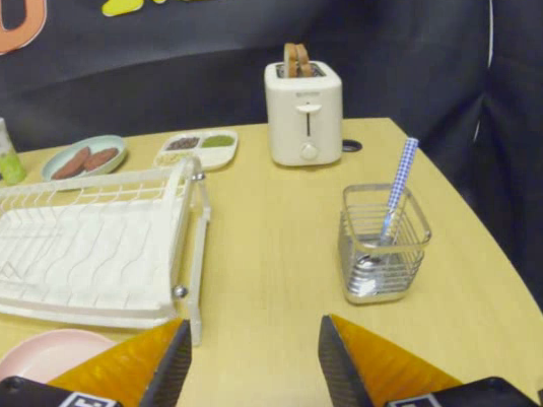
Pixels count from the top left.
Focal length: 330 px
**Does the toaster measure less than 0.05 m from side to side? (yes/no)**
No

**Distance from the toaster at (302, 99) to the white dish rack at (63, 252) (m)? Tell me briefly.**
roughly 0.440 m

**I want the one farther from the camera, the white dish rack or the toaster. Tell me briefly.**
The toaster is further.

